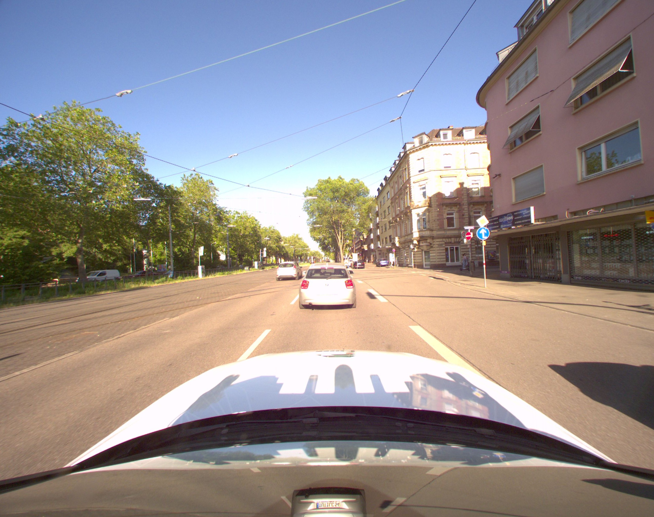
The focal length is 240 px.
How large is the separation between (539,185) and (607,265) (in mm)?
5182

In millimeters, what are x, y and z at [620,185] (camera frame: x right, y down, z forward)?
(11141, -2718, 9423)

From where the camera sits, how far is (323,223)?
53.3m

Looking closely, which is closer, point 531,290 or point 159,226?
point 531,290

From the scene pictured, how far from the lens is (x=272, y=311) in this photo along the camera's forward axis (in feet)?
24.1

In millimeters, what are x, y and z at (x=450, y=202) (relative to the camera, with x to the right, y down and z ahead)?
(14714, -6674, 30431)

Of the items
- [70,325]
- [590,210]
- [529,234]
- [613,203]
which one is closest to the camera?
[70,325]

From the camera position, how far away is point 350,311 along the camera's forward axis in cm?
702

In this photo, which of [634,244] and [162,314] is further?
[634,244]

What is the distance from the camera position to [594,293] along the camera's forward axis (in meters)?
8.67

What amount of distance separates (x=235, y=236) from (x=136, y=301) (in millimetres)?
61787

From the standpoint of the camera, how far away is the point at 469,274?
19.0m

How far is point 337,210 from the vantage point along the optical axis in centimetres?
4481

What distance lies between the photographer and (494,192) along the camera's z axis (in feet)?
54.8

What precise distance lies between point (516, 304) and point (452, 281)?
689 cm

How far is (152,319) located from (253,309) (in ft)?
8.56

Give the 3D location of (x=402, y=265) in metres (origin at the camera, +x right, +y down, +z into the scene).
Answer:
(11.43, 1.35, 39.57)

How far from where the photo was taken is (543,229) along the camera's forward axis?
12931 millimetres

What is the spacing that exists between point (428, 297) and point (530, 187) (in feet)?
33.5

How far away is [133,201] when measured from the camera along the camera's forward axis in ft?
89.5

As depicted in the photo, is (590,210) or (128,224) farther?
(128,224)

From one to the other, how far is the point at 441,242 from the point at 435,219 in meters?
2.98

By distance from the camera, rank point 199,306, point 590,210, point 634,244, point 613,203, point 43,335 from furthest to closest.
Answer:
point 590,210 > point 613,203 > point 634,244 > point 199,306 > point 43,335
